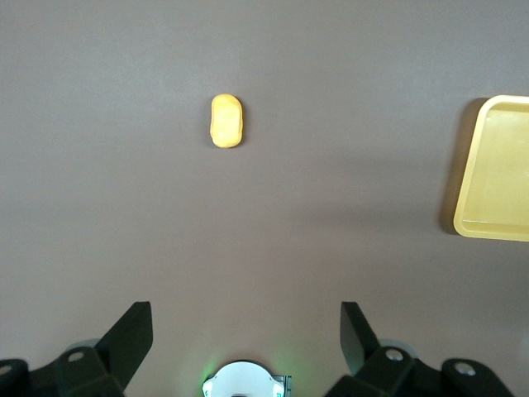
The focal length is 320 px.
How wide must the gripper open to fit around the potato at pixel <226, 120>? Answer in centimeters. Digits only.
5.7

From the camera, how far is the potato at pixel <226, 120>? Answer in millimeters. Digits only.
542

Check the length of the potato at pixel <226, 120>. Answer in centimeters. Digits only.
9.0

